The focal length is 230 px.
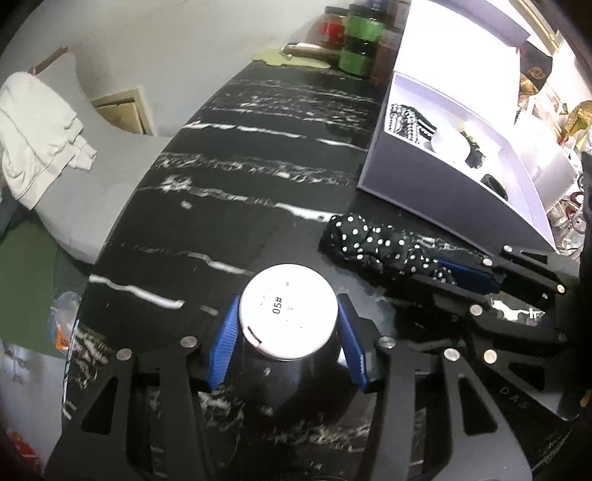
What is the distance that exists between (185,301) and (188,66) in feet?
2.227

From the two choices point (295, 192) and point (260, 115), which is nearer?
point (295, 192)

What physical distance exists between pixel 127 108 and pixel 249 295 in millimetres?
884

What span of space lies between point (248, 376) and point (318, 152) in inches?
7.49

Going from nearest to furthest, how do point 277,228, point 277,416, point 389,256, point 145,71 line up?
1. point 277,416
2. point 389,256
3. point 277,228
4. point 145,71

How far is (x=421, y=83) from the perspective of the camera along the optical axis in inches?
9.20

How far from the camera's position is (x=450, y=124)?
0.257 m

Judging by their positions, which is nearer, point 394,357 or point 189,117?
point 394,357

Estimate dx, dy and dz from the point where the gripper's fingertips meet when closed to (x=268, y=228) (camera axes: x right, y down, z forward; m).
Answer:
(-0.013, -0.041, 0.025)

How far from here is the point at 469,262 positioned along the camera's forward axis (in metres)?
0.106

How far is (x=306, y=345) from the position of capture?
95 mm

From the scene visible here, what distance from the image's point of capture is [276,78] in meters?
0.305

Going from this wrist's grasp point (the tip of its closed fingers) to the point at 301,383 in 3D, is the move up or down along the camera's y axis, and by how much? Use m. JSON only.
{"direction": "down", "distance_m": 0.046}

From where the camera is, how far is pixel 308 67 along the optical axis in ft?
1.161

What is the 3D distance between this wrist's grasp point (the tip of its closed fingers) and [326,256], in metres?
0.038

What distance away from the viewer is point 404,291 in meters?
0.125

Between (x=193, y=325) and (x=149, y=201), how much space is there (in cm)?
10.9

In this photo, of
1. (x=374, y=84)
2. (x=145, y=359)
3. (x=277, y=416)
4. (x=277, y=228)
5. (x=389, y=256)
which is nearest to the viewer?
(x=145, y=359)

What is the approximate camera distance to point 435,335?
0.121m

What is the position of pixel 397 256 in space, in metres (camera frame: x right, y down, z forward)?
(0.063, 0.011, 0.122)

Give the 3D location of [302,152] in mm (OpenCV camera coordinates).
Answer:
(13, -79, 201)

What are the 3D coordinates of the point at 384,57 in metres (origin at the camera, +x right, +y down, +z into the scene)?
(0.166, -0.312, 0.277)

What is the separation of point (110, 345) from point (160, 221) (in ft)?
0.324

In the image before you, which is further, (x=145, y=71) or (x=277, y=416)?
(x=145, y=71)

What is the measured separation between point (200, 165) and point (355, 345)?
7.19 inches

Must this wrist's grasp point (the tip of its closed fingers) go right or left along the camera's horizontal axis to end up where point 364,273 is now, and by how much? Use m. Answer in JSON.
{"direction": "right", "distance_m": 0.050}

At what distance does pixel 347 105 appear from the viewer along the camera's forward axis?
0.876 feet
